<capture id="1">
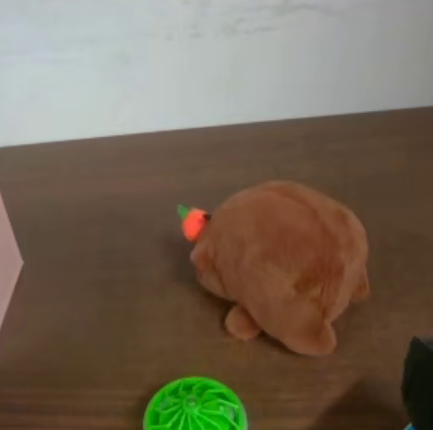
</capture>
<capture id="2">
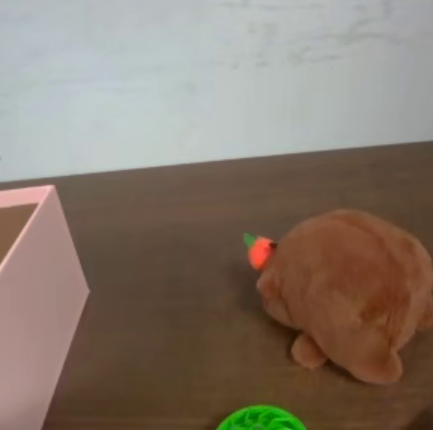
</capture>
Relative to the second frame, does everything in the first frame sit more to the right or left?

Left

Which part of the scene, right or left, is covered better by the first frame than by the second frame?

Right

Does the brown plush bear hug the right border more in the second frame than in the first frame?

Yes

